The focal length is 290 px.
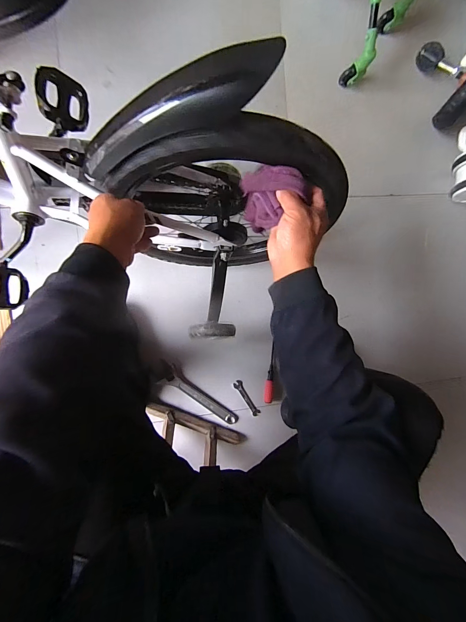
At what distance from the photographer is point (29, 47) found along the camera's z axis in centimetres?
69.3

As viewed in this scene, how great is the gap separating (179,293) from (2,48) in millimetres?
682

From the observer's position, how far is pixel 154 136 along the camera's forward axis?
327 mm

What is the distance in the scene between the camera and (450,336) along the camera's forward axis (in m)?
0.958

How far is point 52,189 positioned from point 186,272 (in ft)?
1.181

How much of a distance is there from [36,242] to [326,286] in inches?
33.39

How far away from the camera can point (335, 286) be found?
96.9cm

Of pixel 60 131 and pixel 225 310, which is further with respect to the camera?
pixel 225 310

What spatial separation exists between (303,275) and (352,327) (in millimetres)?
657

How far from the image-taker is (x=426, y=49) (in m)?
0.828

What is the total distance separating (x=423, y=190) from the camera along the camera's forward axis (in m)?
0.918

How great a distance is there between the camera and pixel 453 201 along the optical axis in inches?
34.49

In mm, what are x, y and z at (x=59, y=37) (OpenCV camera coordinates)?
(-425, -666, 709)

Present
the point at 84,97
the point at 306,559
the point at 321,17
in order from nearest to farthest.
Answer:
1. the point at 306,559
2. the point at 84,97
3. the point at 321,17

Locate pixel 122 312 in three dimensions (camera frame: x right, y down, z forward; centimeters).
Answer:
(-13.2, 0.2, 34.6)

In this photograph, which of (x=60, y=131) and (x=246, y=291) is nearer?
(x=60, y=131)

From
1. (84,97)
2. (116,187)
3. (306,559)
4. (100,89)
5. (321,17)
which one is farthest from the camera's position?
(321,17)

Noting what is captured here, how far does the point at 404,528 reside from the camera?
28.1 cm

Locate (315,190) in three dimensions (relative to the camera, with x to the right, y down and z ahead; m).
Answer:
(0.122, -0.177, 0.428)

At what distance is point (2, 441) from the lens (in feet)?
0.681

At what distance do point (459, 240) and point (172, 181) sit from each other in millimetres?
914

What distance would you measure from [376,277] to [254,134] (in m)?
0.747

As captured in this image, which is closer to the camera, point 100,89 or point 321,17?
point 100,89
